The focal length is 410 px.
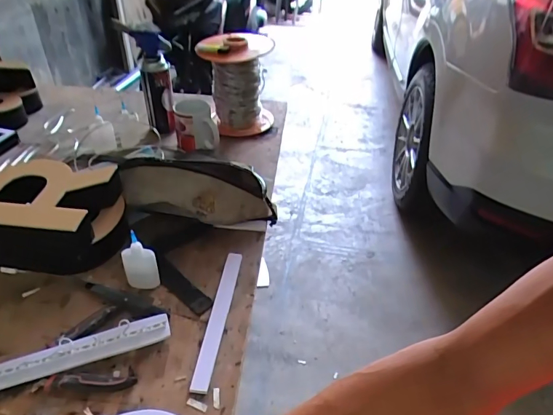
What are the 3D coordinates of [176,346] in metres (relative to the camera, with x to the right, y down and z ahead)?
(-0.131, 0.181, 0.532)

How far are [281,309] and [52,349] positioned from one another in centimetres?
111.1

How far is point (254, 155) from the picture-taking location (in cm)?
93.4

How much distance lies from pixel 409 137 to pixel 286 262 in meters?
0.93

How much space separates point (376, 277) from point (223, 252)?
1.20 m

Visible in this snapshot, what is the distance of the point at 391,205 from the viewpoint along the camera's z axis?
84.75 inches

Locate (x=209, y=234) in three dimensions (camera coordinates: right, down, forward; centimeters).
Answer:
(-11.5, 4.6, 70.1)

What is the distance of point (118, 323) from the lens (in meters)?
0.54

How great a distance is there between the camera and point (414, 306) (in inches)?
62.91

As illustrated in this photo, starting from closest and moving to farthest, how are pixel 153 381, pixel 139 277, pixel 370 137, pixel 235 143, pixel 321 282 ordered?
pixel 153 381 → pixel 139 277 → pixel 235 143 → pixel 321 282 → pixel 370 137

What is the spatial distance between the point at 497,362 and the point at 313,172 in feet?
6.78

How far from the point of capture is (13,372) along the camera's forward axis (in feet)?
1.56

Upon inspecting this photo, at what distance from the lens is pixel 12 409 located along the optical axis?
0.46m

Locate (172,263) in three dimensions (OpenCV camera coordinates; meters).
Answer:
(-0.164, 0.088, 0.644)

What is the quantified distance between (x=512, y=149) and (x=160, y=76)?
1.05 m

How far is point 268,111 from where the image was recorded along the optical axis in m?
1.06

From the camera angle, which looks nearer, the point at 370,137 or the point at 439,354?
the point at 439,354

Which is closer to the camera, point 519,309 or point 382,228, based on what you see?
point 519,309

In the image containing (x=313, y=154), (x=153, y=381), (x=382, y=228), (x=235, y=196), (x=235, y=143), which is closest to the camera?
(x=153, y=381)

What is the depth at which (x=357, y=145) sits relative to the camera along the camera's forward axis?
2743 millimetres

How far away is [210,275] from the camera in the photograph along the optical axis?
633 mm

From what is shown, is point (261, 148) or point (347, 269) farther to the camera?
point (347, 269)

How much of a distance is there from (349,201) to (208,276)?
1.61 metres
